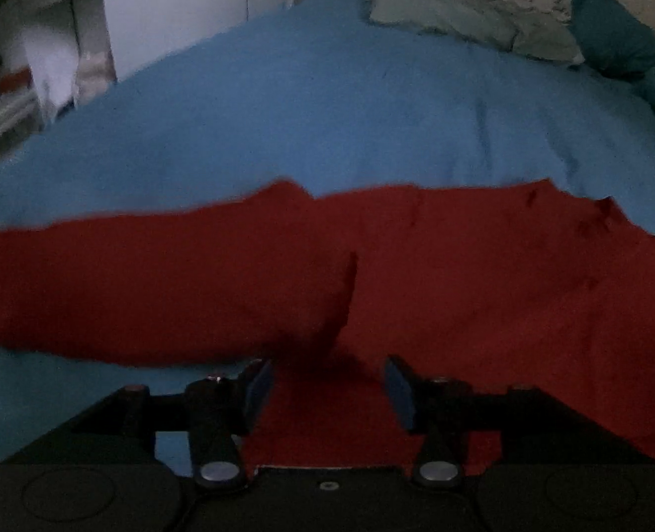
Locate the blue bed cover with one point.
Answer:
[333, 125]

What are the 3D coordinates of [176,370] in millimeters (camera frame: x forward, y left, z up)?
(199, 90, -61)

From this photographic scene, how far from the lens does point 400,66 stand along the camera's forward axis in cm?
57.0

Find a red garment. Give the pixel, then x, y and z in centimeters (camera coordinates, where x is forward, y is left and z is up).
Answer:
(483, 284), at (23.5, -10.5, -1.2)

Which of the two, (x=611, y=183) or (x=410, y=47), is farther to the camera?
(x=410, y=47)

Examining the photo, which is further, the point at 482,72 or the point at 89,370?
the point at 482,72

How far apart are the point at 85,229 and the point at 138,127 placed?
220 millimetres

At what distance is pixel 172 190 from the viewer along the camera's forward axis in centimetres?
31.5

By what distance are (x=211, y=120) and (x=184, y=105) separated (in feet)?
0.253

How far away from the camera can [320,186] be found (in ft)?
1.048

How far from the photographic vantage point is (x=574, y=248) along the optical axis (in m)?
0.264

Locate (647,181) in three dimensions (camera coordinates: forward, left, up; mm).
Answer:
(377, -465, 129)

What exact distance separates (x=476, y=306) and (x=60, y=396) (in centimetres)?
27.7

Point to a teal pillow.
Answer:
[617,35]

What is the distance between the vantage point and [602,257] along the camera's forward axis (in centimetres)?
25.7

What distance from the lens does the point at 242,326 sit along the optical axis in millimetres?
205

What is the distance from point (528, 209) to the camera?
0.962 ft

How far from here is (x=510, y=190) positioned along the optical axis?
313mm

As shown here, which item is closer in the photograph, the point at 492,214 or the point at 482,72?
the point at 492,214

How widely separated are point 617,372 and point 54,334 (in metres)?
0.388
